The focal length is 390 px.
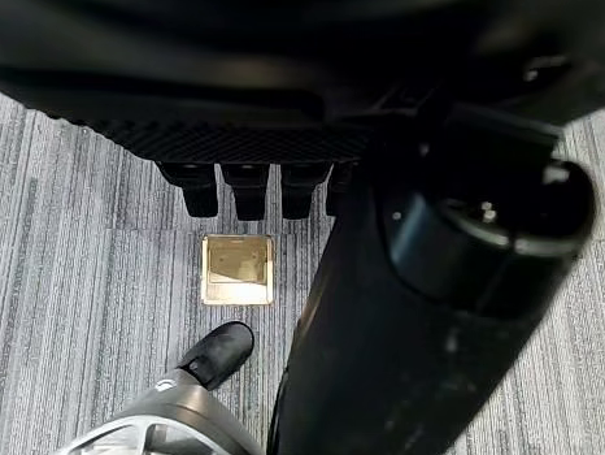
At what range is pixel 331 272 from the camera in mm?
60

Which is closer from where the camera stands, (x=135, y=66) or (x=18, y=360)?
(x=135, y=66)

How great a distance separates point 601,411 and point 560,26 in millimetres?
776

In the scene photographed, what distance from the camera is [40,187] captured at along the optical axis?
24.46 inches

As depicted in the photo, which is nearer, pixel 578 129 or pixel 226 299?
pixel 226 299

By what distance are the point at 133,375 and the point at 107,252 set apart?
19.3cm

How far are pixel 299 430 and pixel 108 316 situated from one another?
57.7cm

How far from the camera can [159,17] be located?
41 mm

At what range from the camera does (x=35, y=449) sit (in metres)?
0.499

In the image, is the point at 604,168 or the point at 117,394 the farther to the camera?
the point at 604,168

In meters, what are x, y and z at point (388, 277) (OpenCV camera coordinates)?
(0.011, 0.006, 0.049)

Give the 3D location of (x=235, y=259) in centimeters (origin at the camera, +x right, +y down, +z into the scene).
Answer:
(-10.7, 5.1, 61.9)

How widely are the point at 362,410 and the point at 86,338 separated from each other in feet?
1.985

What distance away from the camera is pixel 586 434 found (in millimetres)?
595

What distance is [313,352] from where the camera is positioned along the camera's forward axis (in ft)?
0.221

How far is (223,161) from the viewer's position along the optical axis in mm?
81

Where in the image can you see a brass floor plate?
[236, 267]

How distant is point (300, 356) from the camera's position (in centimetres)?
7.3
